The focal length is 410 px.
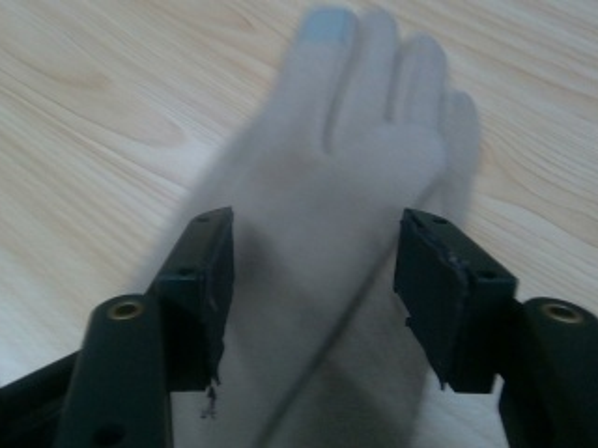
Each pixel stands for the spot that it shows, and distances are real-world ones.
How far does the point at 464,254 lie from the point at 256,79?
116 mm

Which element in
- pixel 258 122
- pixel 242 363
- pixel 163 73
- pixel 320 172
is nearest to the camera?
pixel 242 363

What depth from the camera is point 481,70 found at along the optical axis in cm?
17.2

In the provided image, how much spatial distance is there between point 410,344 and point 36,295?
4.20 inches

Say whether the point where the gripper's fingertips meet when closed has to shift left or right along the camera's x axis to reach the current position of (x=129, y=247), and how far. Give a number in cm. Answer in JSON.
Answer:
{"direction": "left", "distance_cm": 5.6}

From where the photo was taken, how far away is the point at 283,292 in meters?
0.099

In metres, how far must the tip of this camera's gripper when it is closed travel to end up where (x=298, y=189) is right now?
0.016

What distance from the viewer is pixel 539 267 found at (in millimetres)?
133

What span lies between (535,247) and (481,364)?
0.080 m

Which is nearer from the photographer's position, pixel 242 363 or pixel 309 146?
pixel 242 363

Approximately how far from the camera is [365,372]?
9.2 cm

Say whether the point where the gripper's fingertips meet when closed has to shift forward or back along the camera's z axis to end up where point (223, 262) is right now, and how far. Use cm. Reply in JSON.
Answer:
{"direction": "back", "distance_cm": 2.9}

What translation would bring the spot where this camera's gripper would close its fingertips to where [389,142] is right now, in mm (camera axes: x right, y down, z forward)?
(24, -30, 7)

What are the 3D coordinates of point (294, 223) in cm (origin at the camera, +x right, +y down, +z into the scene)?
(-0.1, 0.0, 10.8)

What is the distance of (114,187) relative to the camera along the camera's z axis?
0.442ft

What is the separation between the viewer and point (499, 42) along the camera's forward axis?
0.180 meters

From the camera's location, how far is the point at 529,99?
0.166 meters

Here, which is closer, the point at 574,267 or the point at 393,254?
the point at 393,254

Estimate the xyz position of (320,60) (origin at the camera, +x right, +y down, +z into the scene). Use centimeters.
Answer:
(0.7, -5.7, 14.2)

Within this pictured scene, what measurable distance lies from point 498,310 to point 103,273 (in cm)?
10.7

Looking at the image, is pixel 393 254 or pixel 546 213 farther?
pixel 546 213

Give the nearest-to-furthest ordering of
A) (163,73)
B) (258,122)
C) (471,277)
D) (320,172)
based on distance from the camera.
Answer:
(471,277)
(320,172)
(258,122)
(163,73)

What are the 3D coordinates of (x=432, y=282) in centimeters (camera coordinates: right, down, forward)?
(2.6, 1.1, 8.0)

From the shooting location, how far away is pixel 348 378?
92 mm

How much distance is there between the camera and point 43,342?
111 mm

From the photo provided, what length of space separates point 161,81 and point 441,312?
0.136 m

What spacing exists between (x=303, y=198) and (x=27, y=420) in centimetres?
7.7
